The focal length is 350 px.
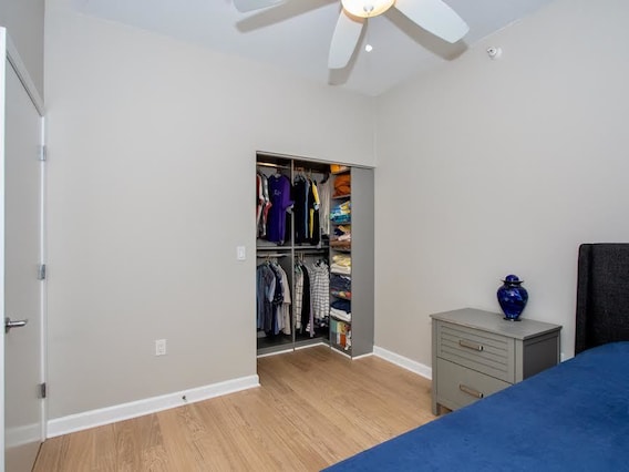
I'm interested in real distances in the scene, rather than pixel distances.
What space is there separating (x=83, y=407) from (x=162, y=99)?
7.13ft

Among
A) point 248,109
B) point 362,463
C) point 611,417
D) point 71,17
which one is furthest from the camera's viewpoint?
point 248,109

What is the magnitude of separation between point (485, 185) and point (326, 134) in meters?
1.51

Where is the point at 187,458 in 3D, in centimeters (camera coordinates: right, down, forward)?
(-71, 125, 197)

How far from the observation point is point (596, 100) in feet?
6.38

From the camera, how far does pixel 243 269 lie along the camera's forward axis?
2.88 metres

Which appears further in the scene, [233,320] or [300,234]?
[300,234]

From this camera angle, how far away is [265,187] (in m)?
3.50

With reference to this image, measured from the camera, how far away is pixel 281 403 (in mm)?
2572

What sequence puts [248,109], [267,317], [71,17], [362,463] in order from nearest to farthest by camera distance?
[362,463], [71,17], [248,109], [267,317]

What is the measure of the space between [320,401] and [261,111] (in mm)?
2386

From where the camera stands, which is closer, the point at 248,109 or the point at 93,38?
the point at 93,38

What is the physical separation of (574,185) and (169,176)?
2.71 metres

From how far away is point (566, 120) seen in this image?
6.82 ft

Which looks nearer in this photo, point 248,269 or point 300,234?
point 248,269

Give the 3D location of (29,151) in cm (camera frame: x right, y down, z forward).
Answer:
(-152, -45, 190)

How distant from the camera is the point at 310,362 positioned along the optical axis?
11.1 ft

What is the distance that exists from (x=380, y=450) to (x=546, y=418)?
1.78 ft

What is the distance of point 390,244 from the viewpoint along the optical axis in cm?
342

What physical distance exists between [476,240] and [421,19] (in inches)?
63.4

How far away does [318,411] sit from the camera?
8.01 feet

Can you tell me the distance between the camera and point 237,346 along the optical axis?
2.86 metres

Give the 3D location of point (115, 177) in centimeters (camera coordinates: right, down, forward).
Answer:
(-136, -40, 243)
